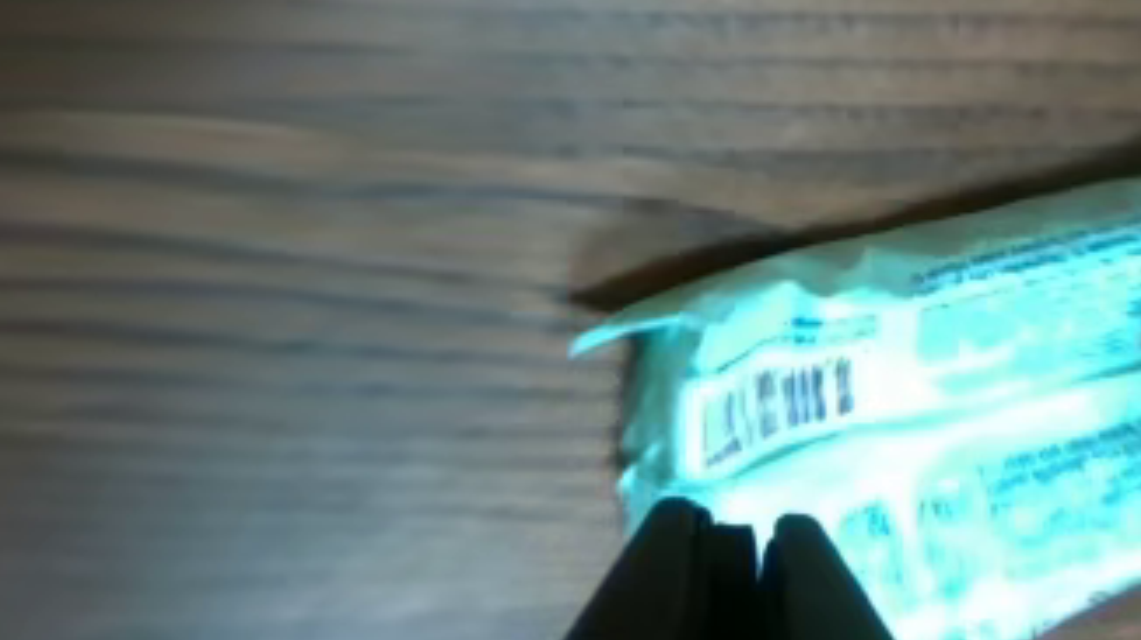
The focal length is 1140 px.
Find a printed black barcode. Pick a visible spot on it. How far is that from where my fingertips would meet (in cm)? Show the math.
Where the fingertips would meet: at (727, 562), depth ≈ 9.5 cm
Printed black barcode: at (771, 403), depth ≈ 15.7 cm
Forward = object depth − fingertip depth = 15.7 − 9.5 = 6.2 cm
Right of the fingertips ≈ 0.5 cm
Down from the fingertips ≈ 0.0 cm
Total distance = √(forward² + right² + down²) = √(6.2² + 0.5² + 0.0²) = 6.2 cm
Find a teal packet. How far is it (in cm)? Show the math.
Location: (918, 382)
Edge pixels: (972, 215), (1076, 611)
Size in pixels = √((1076 − 972)² + (611 − 215)²) = 409 px
Physical size ≈ 6.3 cm
Distance = focal length × physical size ÷ size in pixels = 1140 × 6.3 ÷ 409 = 17.6 cm
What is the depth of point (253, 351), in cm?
14.8
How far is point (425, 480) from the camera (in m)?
0.162
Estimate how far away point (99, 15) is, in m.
0.131
